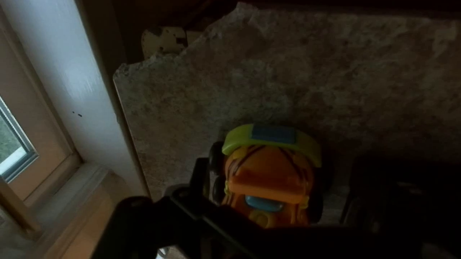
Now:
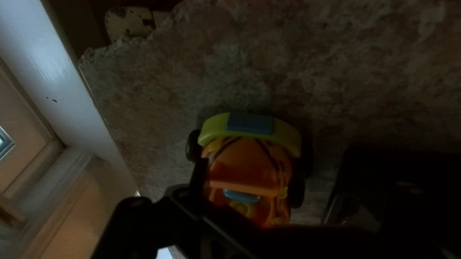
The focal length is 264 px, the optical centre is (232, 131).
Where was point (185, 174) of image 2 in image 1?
hidden
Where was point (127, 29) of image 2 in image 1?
[161, 47]
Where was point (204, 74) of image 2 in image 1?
[231, 87]
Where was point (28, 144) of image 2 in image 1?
[50, 157]
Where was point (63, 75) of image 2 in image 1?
[91, 90]
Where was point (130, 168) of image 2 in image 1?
[148, 182]
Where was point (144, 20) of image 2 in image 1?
[177, 38]
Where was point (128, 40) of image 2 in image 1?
[161, 56]
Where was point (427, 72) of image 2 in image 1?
[441, 87]
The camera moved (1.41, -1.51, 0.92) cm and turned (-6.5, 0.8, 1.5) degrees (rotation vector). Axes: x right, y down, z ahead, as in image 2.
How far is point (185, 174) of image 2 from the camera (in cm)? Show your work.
Match in image 1: hidden, so can't triangulate
Depth by eye: about 27.6 cm
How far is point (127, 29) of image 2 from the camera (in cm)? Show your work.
Match in image 1: (161, 47)
Lens distortion: small
Corrected for the turn = (161, 47) rotated by (6.5, -0.8, -1.5) degrees = (151, 14)
Parallax in x = 151 - 127 = 24 px
Pixels from centre = 151 - 232 = -81 px
Depth = (focal length * move right - pixels from centre * move ahead) / parallax = (264 * 1.41 - (-81) * 0.92) / 24 = (372.24 - (-74.52)) / 24 = 446.76 / 24 = 18.6 cm
